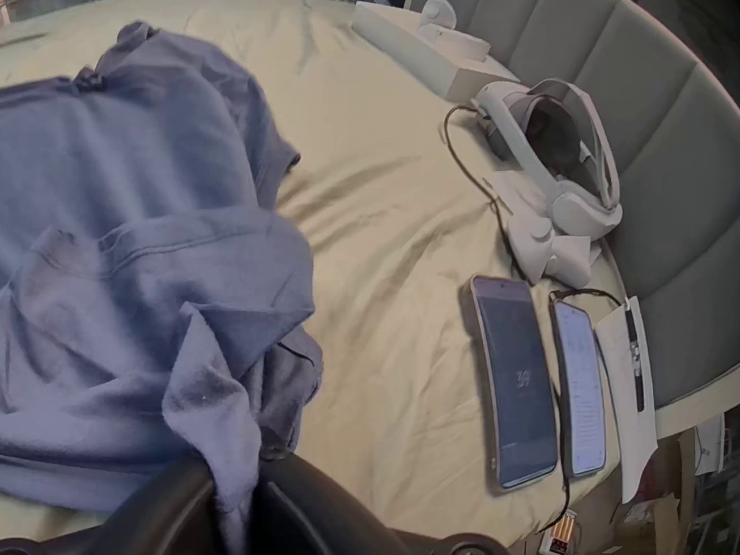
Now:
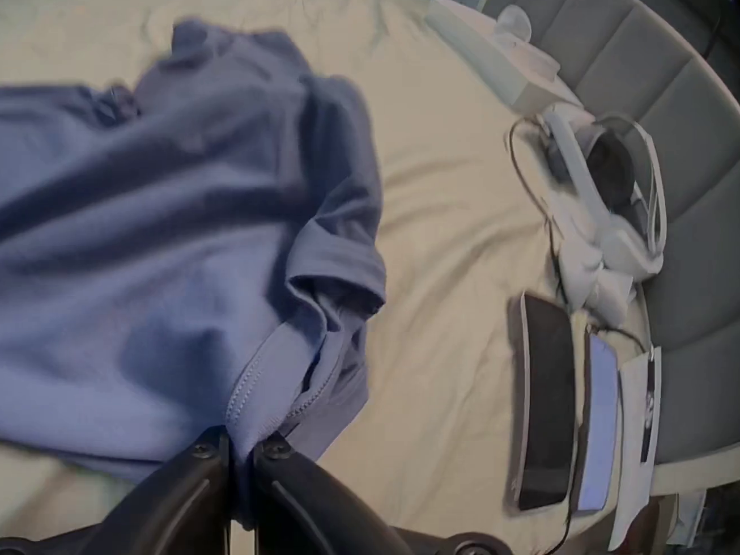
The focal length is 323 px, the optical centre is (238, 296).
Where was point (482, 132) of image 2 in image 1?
[417, 129]
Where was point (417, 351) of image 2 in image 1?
[367, 354]
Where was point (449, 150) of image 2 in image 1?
[384, 154]
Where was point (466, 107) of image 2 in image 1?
[399, 108]
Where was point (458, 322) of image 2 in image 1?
[407, 320]
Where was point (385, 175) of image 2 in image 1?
[320, 189]
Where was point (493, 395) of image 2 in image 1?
[455, 382]
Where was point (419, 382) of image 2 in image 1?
[373, 382]
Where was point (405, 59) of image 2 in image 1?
[335, 72]
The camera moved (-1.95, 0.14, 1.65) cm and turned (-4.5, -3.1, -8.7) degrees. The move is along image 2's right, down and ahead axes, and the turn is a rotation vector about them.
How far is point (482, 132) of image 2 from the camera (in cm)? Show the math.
In image 1: (417, 129)
Lens distortion: too large to triangulate
Estimated depth ≈ 26.2 cm
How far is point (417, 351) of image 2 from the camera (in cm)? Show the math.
In image 1: (367, 354)
Lens distortion: too large to triangulate
Estimated depth ≈ 16.5 cm
